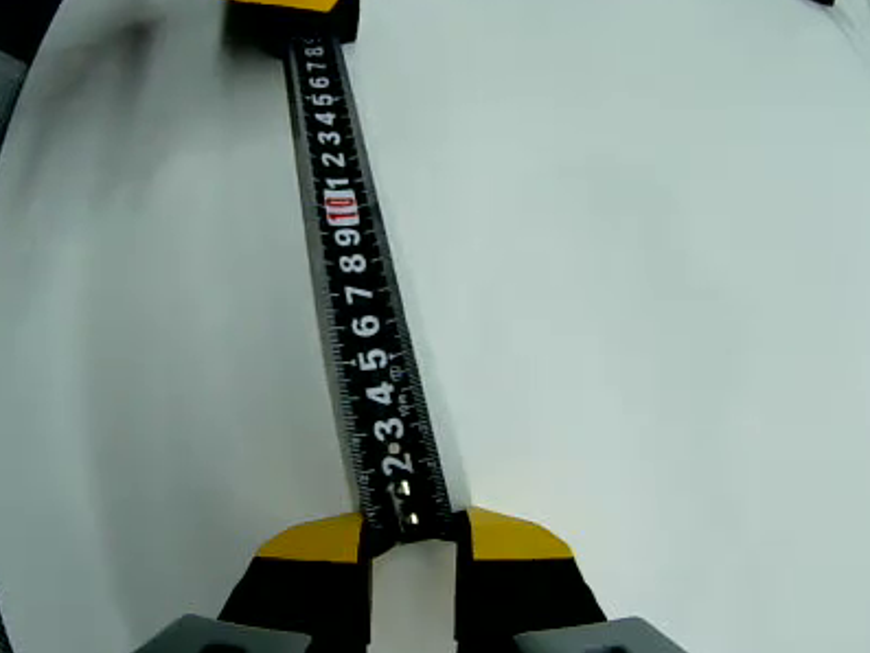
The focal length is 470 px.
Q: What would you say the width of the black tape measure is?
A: approximately 0.9 inches
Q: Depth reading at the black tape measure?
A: approximately 4.7 inches
